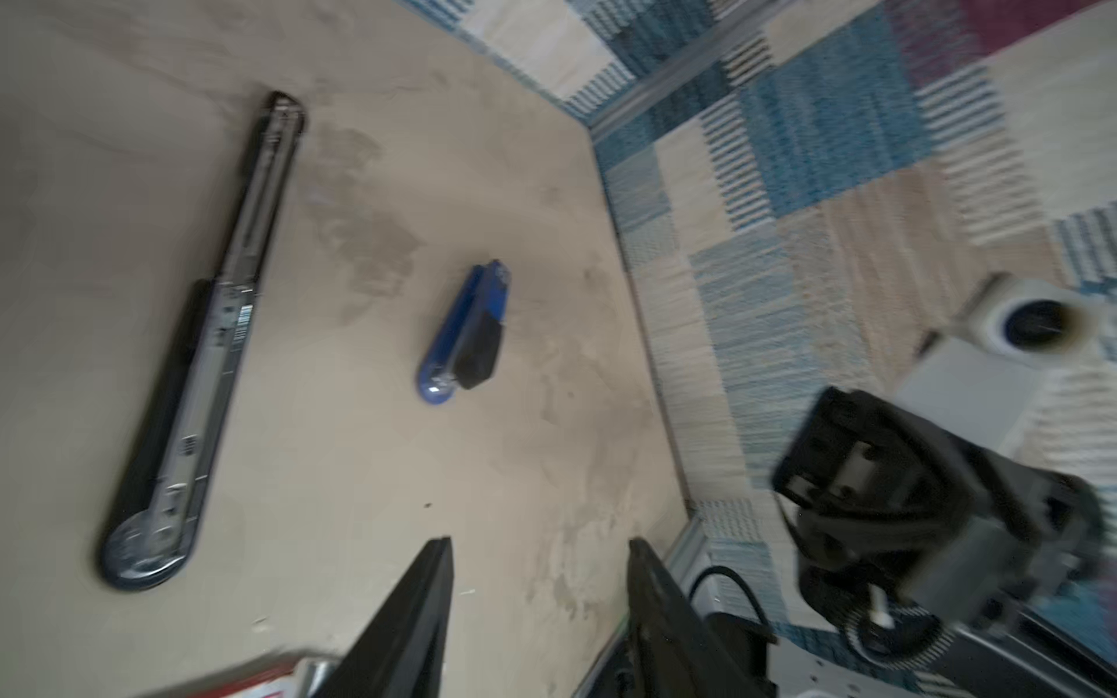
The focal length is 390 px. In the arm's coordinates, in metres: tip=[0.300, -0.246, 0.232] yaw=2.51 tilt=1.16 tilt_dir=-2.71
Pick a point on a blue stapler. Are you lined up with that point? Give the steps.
Blue stapler: pixel (459, 362)
Going straight down, the gripper lands at: (246, 555)
Offset right in the image: about 0.095 m
Offset up in the image: about 0.126 m
Image right, in the arm's axes = (cos(yaw), sin(yaw)) = (cos(2.51), sin(2.51)) = (-0.807, 0.590)
Image up, in the arm's axes = (-sin(yaw), cos(yaw)) = (-0.590, -0.807)
Move = offset right * image right + offset up * image up = 0.095 * (-0.807, 0.590) + 0.126 * (-0.590, -0.807) = (-0.151, -0.046) m
Target = tip + move = (0.300, -0.246) + (-0.151, -0.046) = (0.149, -0.292) m
Length of the move = sqrt((-0.151)^2 + (-0.046)^2) = 0.158 m
Lined up (within 0.02 m)? 0.158 >= 0.02, so no
